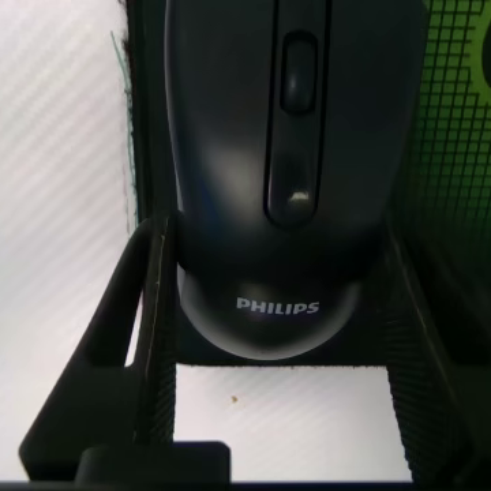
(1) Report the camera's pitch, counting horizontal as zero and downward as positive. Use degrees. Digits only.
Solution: 68
